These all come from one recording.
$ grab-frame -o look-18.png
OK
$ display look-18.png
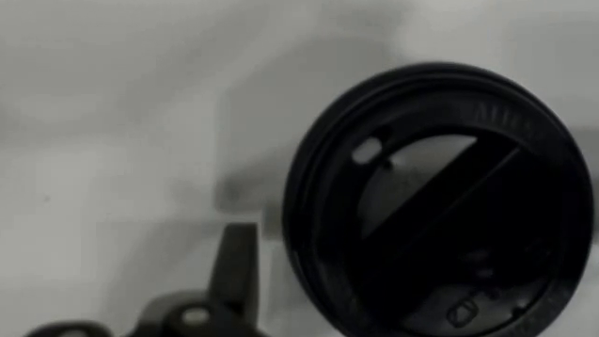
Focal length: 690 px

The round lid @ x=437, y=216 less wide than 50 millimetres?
no
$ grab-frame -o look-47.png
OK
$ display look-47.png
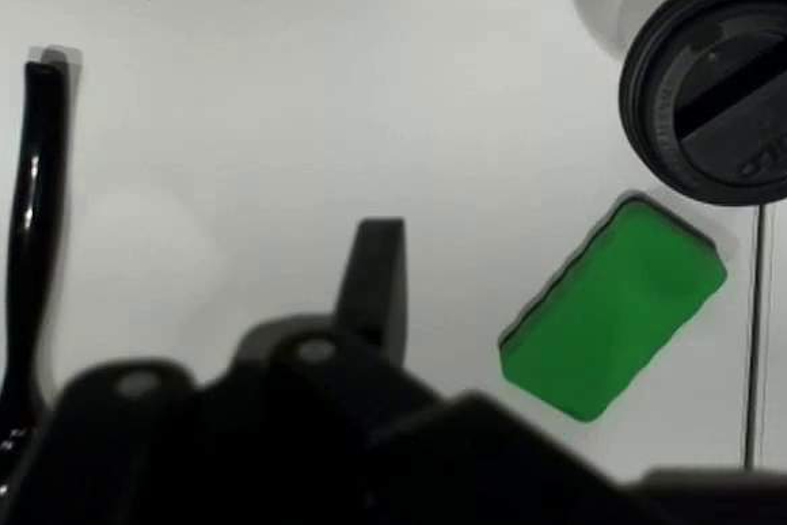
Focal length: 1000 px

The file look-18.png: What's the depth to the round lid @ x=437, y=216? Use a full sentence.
The round lid @ x=437, y=216 is at a depth of 158 millimetres.
